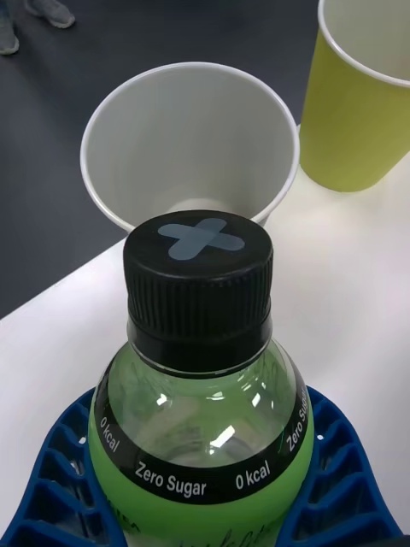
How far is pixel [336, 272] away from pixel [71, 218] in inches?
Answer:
I'd say 47.7 inches.
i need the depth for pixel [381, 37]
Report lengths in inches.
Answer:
It's 18.3 inches away.
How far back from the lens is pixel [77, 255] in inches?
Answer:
It's about 53.6 inches away.
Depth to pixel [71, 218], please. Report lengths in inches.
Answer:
Around 55.8 inches.
